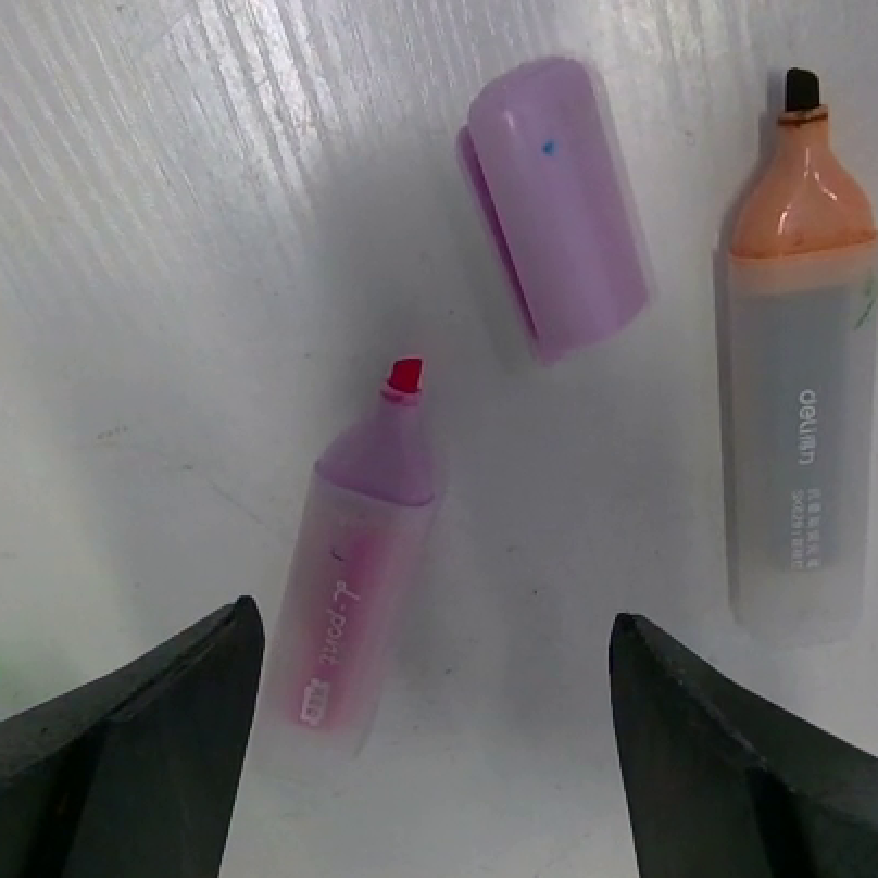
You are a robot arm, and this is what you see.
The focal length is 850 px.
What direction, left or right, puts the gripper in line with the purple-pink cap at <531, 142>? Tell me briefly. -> I'm going with right.
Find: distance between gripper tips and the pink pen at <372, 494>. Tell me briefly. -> Around 31 millimeters to the pink pen at <372, 494>.
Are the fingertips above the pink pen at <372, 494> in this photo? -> No.
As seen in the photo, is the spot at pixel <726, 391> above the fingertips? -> Yes.
